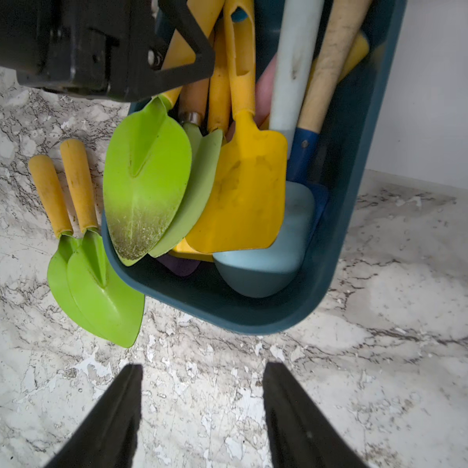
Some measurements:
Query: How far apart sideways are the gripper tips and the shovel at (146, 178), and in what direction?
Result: 3.1 centimeters to the left
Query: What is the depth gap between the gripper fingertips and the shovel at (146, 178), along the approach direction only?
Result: 9.4 centimeters
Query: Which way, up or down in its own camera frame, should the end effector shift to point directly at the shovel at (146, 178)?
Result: up
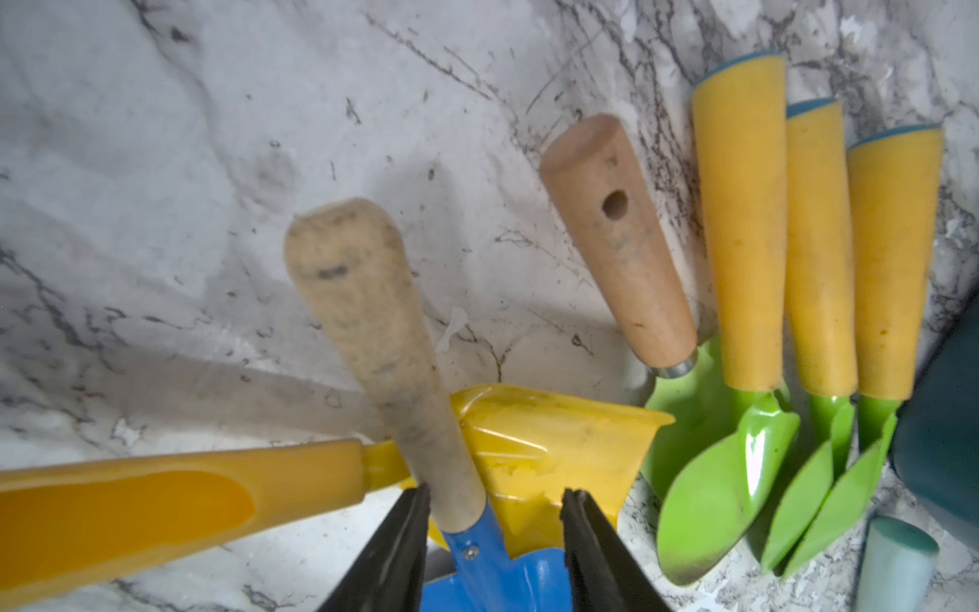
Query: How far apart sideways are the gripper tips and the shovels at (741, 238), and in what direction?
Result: 8.1 centimeters to the right
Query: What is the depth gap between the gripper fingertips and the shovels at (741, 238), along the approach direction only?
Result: 4.9 centimeters
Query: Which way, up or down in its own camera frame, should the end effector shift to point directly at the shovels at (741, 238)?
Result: up
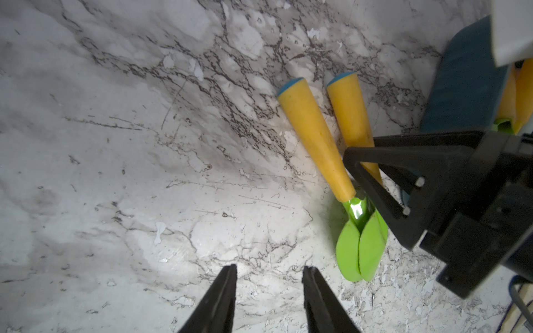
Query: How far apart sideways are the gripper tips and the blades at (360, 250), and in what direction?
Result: 8.5 centimeters to the right
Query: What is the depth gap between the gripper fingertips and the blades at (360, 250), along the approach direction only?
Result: 6.1 centimeters
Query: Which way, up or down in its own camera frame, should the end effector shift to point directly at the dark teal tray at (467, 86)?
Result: up
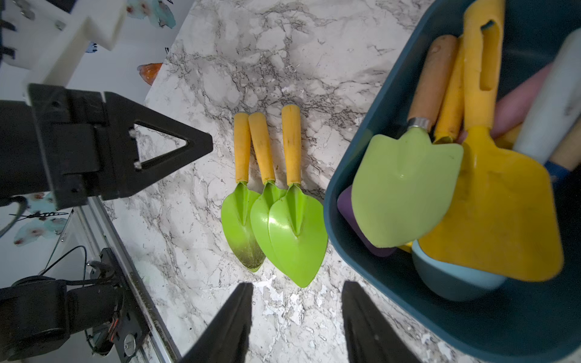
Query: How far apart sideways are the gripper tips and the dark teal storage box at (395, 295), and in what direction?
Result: 7.3 centimeters to the right
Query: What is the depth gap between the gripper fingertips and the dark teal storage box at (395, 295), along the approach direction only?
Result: 3.4 centimeters
